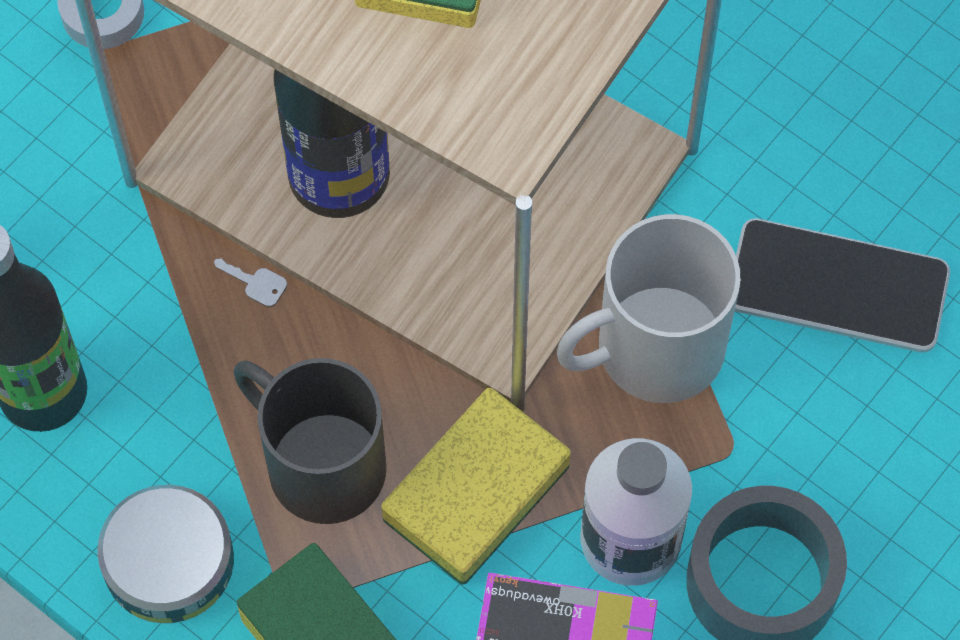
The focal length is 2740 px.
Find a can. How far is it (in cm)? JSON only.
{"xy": [166, 553], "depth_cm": 174.3}
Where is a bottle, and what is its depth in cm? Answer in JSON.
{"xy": [635, 511], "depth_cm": 167.2}
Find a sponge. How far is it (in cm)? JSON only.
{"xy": [476, 485], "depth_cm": 176.5}
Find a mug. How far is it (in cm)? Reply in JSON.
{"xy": [319, 434], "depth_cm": 180.6}
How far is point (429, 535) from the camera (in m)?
1.752
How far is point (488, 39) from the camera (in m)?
1.569
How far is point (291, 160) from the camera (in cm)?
181.1
